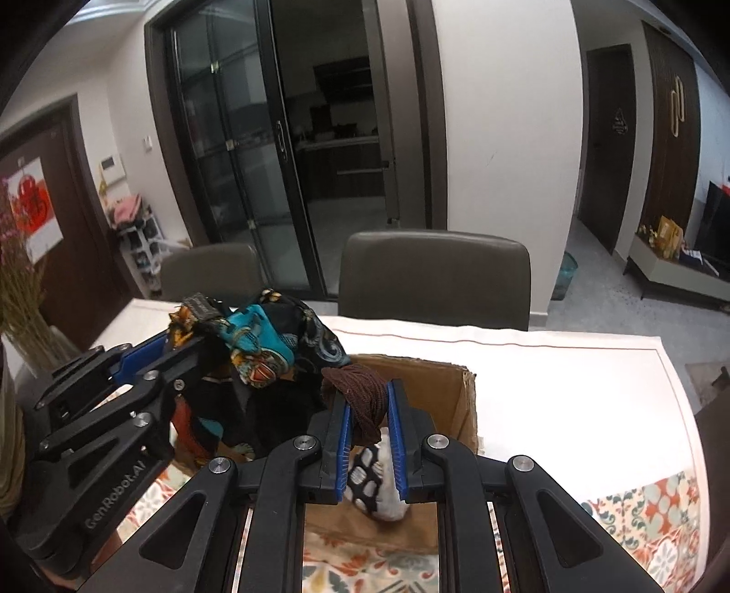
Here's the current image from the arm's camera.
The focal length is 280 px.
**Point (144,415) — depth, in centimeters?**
It's roughly 6.8 centimeters from the lens.

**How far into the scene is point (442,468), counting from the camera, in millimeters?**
Its depth is about 68 millimeters.

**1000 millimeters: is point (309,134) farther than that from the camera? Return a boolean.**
true

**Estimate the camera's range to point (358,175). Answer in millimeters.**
Looks like 2937 millimeters.

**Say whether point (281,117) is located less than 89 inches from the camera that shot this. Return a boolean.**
true

